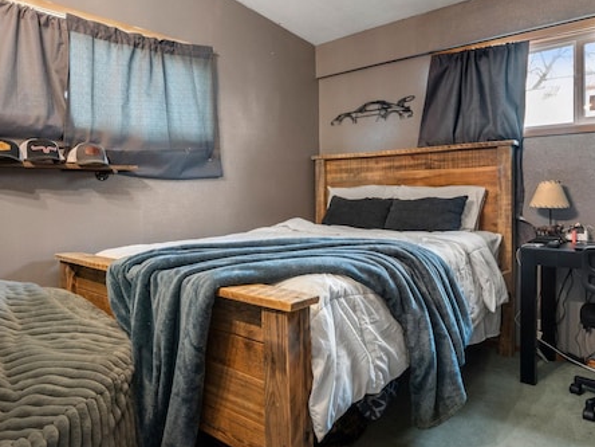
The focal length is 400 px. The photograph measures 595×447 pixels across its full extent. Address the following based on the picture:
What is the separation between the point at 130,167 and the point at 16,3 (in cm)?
100

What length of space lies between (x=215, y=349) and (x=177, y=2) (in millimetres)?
2527

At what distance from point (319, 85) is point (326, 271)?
117 inches

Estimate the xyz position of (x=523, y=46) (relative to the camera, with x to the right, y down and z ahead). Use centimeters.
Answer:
(156, -122, 271)

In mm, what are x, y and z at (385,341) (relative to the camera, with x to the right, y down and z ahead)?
(301, 401, 1389)

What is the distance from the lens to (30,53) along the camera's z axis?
2.13 metres

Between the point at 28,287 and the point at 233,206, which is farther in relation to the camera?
the point at 233,206

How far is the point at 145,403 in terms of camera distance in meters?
1.40

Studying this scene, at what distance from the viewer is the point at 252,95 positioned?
3.31 metres

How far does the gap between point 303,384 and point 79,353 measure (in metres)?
0.76

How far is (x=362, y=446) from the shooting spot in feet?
5.59

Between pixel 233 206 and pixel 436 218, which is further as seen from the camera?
pixel 233 206

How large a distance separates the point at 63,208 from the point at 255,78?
5.94 feet

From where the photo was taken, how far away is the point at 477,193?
2.77 metres

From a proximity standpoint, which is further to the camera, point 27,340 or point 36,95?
point 36,95

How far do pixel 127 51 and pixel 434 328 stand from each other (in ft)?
7.79

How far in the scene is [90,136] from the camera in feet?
7.75

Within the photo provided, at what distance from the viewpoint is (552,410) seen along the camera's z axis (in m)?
1.98

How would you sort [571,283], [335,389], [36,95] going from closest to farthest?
[335,389] → [36,95] → [571,283]

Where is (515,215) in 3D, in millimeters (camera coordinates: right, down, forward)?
(1498, -59, 2753)

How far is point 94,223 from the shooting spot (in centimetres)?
244

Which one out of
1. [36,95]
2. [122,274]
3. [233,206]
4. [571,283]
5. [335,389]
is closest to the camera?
[335,389]

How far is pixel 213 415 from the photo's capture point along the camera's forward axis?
1358mm
